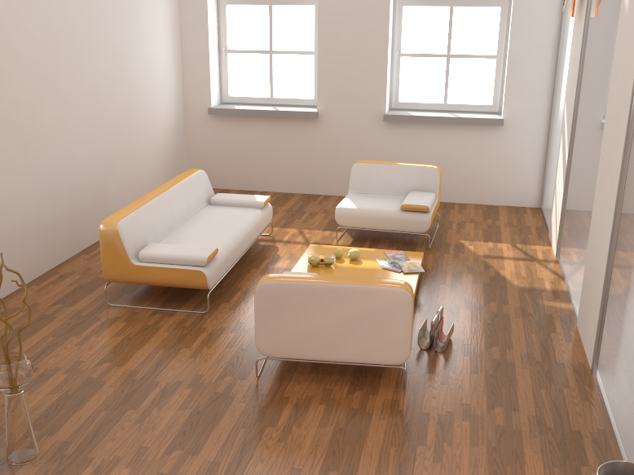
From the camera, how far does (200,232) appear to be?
5989 millimetres

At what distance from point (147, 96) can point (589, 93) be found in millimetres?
4533

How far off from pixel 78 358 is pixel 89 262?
74.7 inches

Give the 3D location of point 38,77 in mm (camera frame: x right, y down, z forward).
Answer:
(-2232, -1280, 5837)

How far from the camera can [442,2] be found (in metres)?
8.19

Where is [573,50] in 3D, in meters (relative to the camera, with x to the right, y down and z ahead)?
(2.30, -1.68, 6.55)

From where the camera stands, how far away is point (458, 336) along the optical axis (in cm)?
495

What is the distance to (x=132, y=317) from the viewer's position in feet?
17.1

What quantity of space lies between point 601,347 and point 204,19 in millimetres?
6035

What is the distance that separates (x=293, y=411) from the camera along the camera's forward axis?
4.00 m

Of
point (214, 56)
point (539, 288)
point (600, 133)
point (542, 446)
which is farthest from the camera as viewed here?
point (214, 56)

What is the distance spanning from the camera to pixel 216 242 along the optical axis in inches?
227

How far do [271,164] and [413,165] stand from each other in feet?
7.17

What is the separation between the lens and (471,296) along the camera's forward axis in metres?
5.67

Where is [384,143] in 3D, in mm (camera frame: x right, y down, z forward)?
(783, -1090, 8456)

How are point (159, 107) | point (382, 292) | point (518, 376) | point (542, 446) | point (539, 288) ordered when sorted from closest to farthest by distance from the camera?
point (542, 446), point (382, 292), point (518, 376), point (539, 288), point (159, 107)

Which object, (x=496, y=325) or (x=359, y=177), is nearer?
(x=496, y=325)

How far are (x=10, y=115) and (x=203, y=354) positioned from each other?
2.47 m

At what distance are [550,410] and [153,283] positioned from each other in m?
2.89

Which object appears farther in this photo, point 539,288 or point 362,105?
point 362,105

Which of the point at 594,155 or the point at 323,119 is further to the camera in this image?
the point at 323,119

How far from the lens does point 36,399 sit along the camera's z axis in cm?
409

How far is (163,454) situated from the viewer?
3.59m
